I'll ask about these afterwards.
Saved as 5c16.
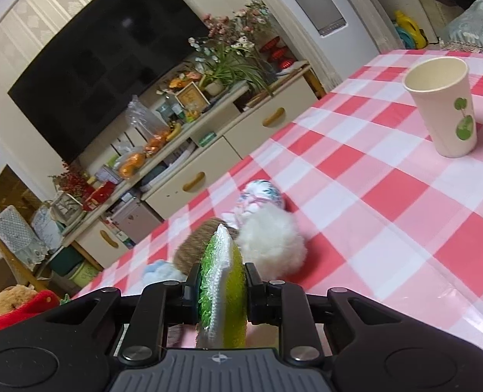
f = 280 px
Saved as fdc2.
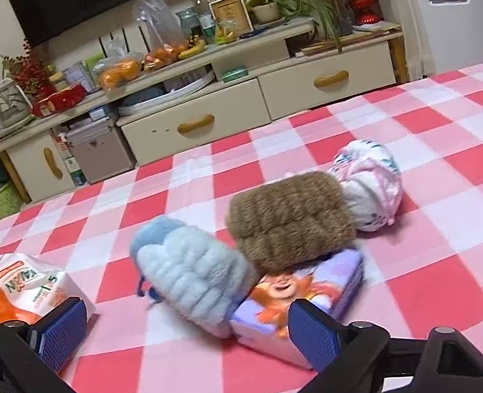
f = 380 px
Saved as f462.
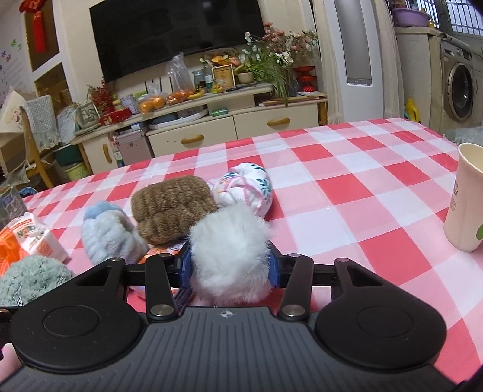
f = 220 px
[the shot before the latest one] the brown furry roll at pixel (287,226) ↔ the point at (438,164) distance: 0.186 meters
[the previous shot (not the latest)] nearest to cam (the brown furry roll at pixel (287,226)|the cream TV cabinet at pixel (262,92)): the brown furry roll
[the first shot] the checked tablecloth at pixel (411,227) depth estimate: 0.195 meters
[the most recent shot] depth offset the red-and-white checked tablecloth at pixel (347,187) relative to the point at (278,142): -0.147 meters
